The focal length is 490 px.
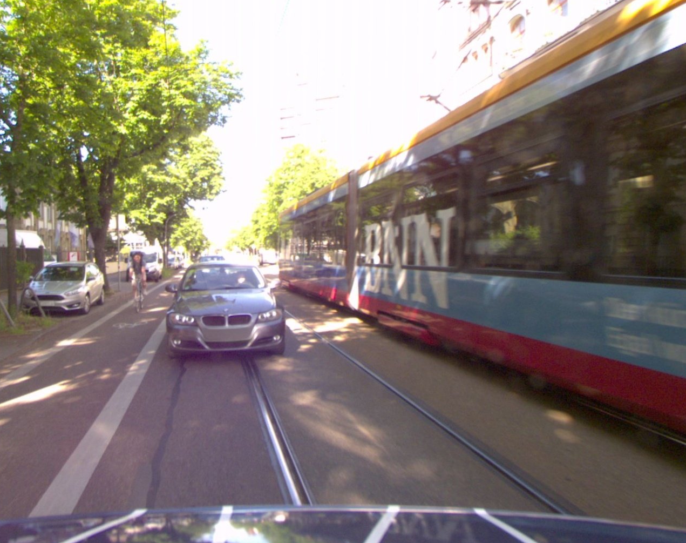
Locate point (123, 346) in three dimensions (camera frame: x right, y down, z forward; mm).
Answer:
(-4157, 1422, 8647)

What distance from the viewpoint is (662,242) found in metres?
3.97

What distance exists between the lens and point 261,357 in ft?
22.0

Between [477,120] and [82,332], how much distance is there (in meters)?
9.27

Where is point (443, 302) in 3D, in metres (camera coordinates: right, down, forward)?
(1.17, 0.39, 6.70)

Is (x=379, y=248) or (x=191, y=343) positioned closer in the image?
(x=191, y=343)

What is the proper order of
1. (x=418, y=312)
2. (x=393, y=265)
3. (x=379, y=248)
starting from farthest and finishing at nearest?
(x=379, y=248), (x=393, y=265), (x=418, y=312)

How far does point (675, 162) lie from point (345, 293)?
7.89 meters

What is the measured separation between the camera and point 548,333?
4838 mm

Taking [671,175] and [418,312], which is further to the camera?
[418,312]

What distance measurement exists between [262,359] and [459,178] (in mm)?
3485

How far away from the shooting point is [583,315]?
174 inches

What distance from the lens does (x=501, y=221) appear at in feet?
18.3

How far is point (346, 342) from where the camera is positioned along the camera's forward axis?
9041 mm

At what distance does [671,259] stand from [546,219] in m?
1.45

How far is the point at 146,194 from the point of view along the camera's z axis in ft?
112

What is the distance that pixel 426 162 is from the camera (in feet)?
23.7

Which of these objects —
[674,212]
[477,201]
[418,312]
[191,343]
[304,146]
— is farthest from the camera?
[304,146]

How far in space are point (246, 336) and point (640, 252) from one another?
4.23 metres

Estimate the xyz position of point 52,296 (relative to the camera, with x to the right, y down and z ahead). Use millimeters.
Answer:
(-7703, 674, 11657)

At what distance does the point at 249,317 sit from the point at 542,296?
339cm

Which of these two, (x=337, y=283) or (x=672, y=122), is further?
(x=337, y=283)

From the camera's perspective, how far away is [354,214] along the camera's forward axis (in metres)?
10.4
